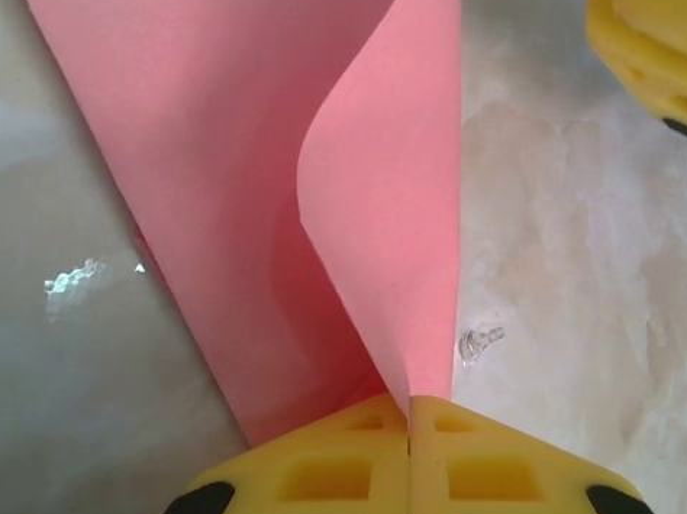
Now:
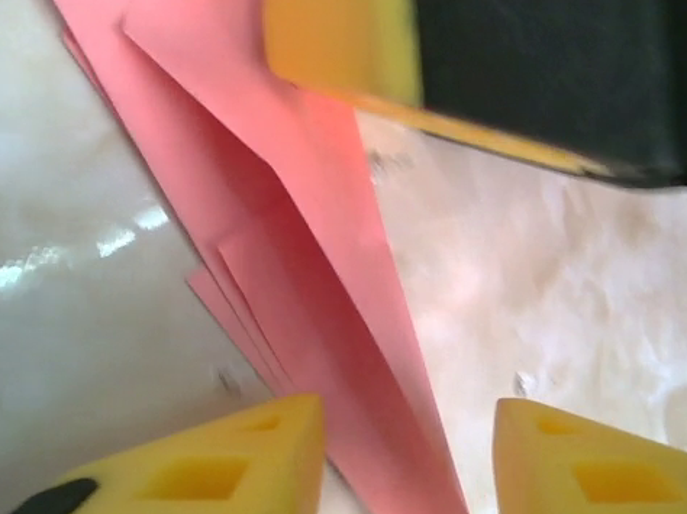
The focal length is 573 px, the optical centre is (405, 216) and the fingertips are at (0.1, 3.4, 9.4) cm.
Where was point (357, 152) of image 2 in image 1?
[450, 337]
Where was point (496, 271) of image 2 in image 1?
[582, 433]
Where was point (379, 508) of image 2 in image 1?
out of view
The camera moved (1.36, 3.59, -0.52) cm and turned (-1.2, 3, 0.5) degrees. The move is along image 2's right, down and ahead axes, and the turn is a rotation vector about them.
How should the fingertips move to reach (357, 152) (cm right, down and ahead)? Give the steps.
Same point in image 1: (450, 337)
Lens distortion: small
Without the rotation = (450, 337) rotated by (1.2, -3, -0.5) degrees = (421, 324)
Disparity in y = 324 − 152 = 172 px
Pixels from centre = 324 − 216 = 108 px
Depth = (focal length × move down − pixels from centre × move ahead) ÷ disparity = (573 × 3.59 − 108 × (-0.52)) ÷ 172 = (2057.07 − (-56.16)) ÷ 172 = 2113.23 ÷ 172 = 12.3 cm
Right of the camera = (x − centre x) × depth ÷ focal length = (357 − 405) × 12.3 ÷ 573 = -1.0 cm
Down from the camera = (y − centre y) × depth ÷ focal length = (152 − 216) × 12.3 ÷ 573 = -1.4 cm
From the fingertips = (right, down, depth) − fingertips = (-1.0, -1.4, 12.3) − (0.1, 3.4, 9.4) = (-1.1, -4.8, 2.9) cm
Between the fingers? no
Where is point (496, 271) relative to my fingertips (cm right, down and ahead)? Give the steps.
Same point in image 1: (582, 433)
Lens distortion: small
Without the rotation = (582, 433) rotated by (1.2, -3, -0.5) degrees = (550, 415)
Disparity in y = 415 − 271 = 144 px
Pixels from centre = 415 − 216 = 199 px
Depth = (focal length × move down − pixels from centre × move ahead) ÷ disparity = (573 × 3.59 − 199 × (-0.52)) ÷ 144 = (2057.07 − (-103.48)) ÷ 144 = 2160.55 ÷ 144 = 15.0 cm
Right of the camera = (x − centre x) × depth ÷ focal length = (496 − 405) × 15.0 ÷ 573 = 2.4 cm
Down from the camera = (y − centre y) × depth ÷ focal length = (271 − 216) × 15.0 ÷ 573 = 1.4 cm
From the fingertips = (right, down, depth) − fingertips = (2.4, 1.4, 15.0) − (0.1, 3.4, 9.4) = (2.3, -2.0, 5.6) cm
Between the fingers? no
